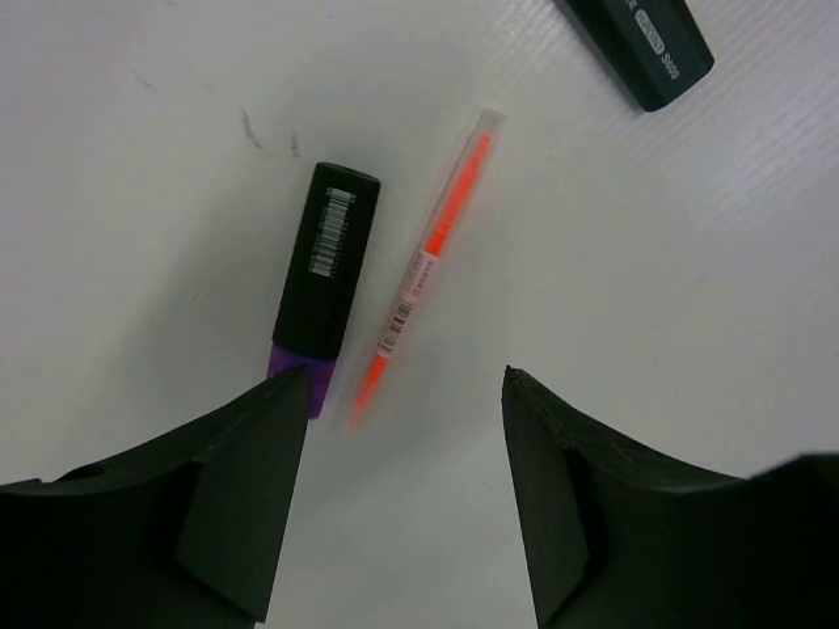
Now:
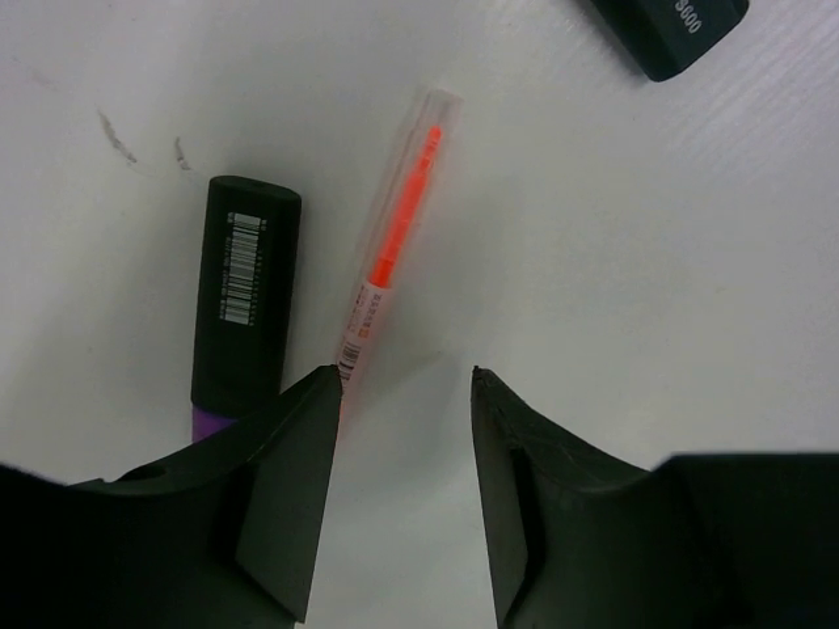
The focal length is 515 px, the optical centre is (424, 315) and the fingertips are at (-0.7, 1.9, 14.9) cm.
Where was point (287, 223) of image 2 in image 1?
[370, 200]
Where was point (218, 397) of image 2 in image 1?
[295, 337]
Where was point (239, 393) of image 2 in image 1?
[313, 334]
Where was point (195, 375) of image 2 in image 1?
[280, 318]
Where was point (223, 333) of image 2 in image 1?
[309, 282]
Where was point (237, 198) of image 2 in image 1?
[336, 177]
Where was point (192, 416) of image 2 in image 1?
[270, 353]
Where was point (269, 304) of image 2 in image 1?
[347, 262]
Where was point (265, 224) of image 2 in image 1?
[354, 198]
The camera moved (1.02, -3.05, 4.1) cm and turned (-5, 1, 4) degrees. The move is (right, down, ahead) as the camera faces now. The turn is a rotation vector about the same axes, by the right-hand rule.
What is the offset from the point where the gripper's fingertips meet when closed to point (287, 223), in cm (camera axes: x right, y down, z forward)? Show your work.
In image 1: (370, 200)
Lens distortion: small
Without the rotation = (370, 200) rotated by (5, -1, -4) degrees = (350, 156)
Parallax in y = 156 - 223 = -67 px
Pixels from centre = 156 - 315 = -159 px
Depth = (focal length · move down - pixels from centre · move ahead) / parallax = (515 · (-3.05) - (-159) · 4.1) / (-67) = (-1570.75 - (-651.9)) / (-67) = -918.85 / (-67) = 13.7 cm
Right of the camera = (x - centre x) · depth / focal length = (287 - 424) · 13.7 / 515 = -3.6 cm
Down from the camera = (y - centre y) · depth / focal length = (223 - 315) · 13.7 / 515 = -2.4 cm
From the fingertips = (right, down, depth) - fingertips = (-3.6, -2.4, 13.7) - (-0.7, 1.9, 14.9) = (-2.9, -4.3, -1.2) cm
Would closing now pinch that exact spot? no
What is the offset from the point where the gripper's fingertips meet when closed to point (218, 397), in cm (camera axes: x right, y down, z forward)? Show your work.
In image 1: (295, 337)
Lens distortion: small
Without the rotation = (295, 337) rotated by (5, -1, -4) degrees = (286, 301)
Parallax in y = 301 - 397 = -96 px
Pixels from centre = 301 - 315 = -14 px
Depth = (focal length · move down - pixels from centre · move ahead) / parallax = (515 · (-3.05) - (-14) · 4.1) / (-96) = (-1570.75 - (-57.4)) / (-96) = -1513.35 / (-96) = 15.8 cm
Right of the camera = (x - centre x) · depth / focal length = (218 - 424) · 15.8 / 515 = -6.3 cm
Down from the camera = (y - centre y) · depth / focal length = (397 - 315) · 15.8 / 515 = 2.5 cm
From the fingertips = (right, down, depth) - fingertips = (-6.3, 2.5, 15.8) - (-0.7, 1.9, 14.9) = (-5.6, 0.6, 0.9) cm
Would closing now pinch that exact spot? no
